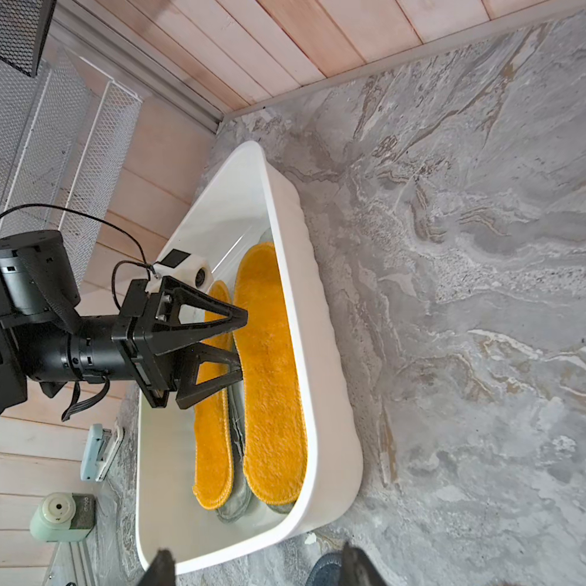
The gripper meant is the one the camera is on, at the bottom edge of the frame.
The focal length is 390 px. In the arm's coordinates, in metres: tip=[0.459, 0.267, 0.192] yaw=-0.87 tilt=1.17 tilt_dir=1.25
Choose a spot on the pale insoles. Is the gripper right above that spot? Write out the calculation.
Pale insoles: at (238, 508)
Where the gripper would land: (536, 561)
Gap right in the picture ≈ -0.227 m
Gap up in the picture ≈ 0.035 m
Picture right, in the arm's axes = (cos(yaw), sin(yaw)) = (cos(-0.87), sin(-0.87)) = (0.645, -0.764)
Picture up, in the arm's axes = (-sin(yaw), cos(yaw)) = (0.764, 0.645)
Move = gap right × picture right + gap up × picture up = -0.227 × (0.645, -0.764) + 0.035 × (0.764, 0.645) = (-0.120, 0.196) m
New position = tip + move = (0.459, 0.267) + (-0.120, 0.196) = (0.339, 0.463) m
Length of the move = √((-0.120)² + 0.196²) = 0.230 m
Lined up (within 0.02 m)? 0.230 ≥ 0.02, so no
